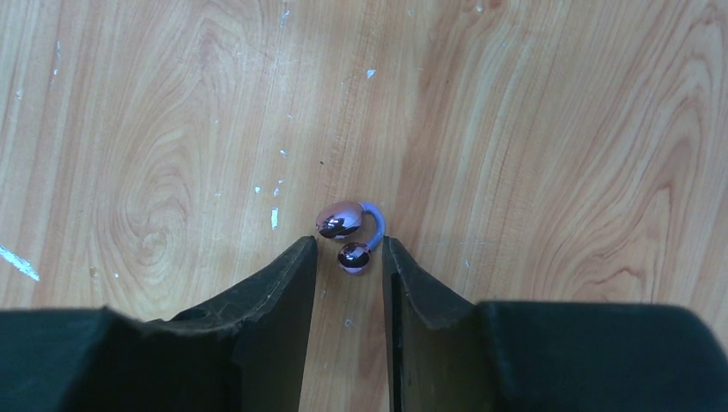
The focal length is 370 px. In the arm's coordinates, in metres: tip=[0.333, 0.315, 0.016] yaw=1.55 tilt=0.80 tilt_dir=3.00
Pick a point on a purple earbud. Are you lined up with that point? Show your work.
Purple earbud: pixel (340, 218)
Where the gripper would land if lowered vertically: (345, 247)
Error right in the image ≈ -0.002 m
Error up in the image ≈ 0.012 m
Image right, in the arm's axes = (cos(yaw), sin(yaw)) = (cos(1.55), sin(1.55)) = (0.021, 1.000)
Image up, in the arm's axes = (-sin(yaw), cos(yaw)) = (-1.000, 0.021)
Move = error right × image right + error up × image up = -0.002 × (0.021, 1.000) + 0.012 × (-1.000, 0.021) = (-0.012, -0.002) m
New position = tip + move = (0.333, 0.315) + (-0.012, -0.002) = (0.321, 0.313) m
Distance to move = √((-0.012)² + (-0.002)²) = 0.012 m
Lined up (within 0.02 m)? 0.012 < 0.02, so yes
